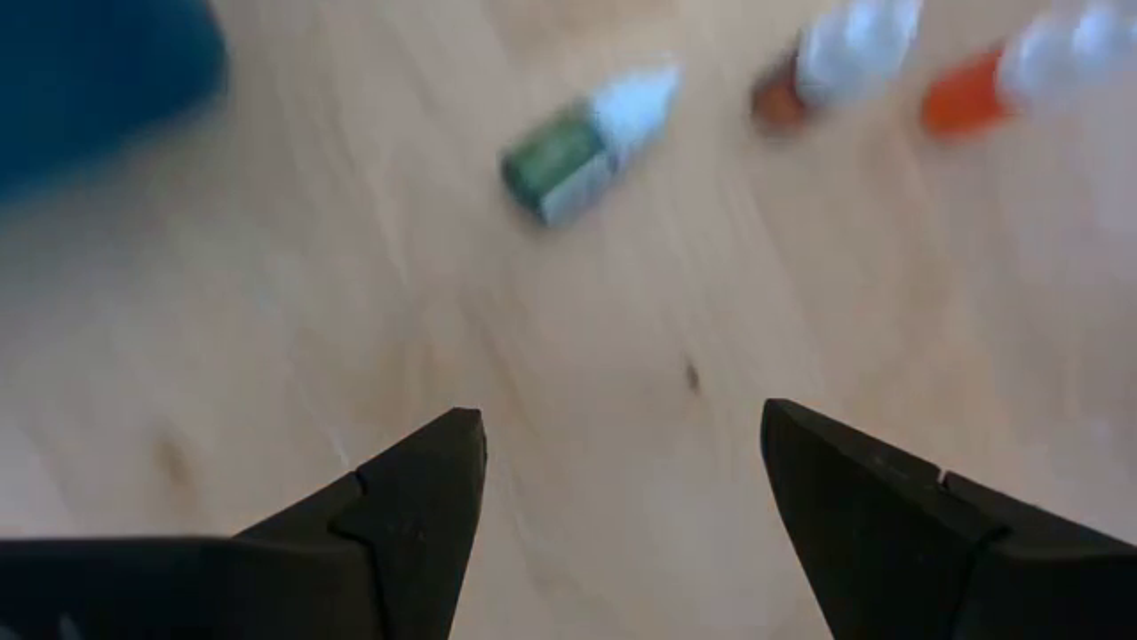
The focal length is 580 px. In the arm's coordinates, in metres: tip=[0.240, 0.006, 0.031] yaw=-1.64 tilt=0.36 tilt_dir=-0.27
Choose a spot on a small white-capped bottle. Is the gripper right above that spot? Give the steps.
Small white-capped bottle: at (1075, 43)
Going straight down, the gripper lands at: (602, 394)
Error right in the picture ≈ 0.099 m
Error up in the picture ≈ 0.080 m
Picture right, in the arm's axes = (cos(yaw), sin(yaw)) = (cos(-1.64), sin(-1.64)) = (-0.069, -0.998)
Picture up, in the arm's axes = (-sin(yaw), cos(yaw)) = (0.998, -0.069)
Move = error right × picture right + error up × picture up = 0.099 × (-0.069, -0.998) + 0.080 × (0.998, -0.069) = (0.073, -0.104) m
Target = tip + move = (0.240, 0.006) + (0.073, -0.104) = (0.313, -0.098) m
Distance to move = √(0.073² + (-0.104)²) = 0.127 m
Lined up (within 0.02 m)? 0.127 ≥ 0.02, so no
